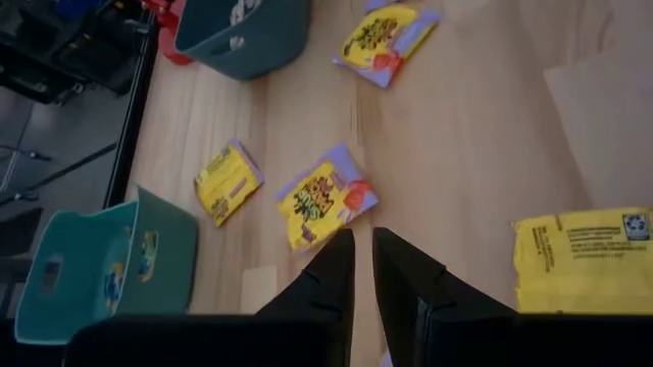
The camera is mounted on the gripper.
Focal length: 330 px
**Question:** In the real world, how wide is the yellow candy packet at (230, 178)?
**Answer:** 7.3 centimeters.

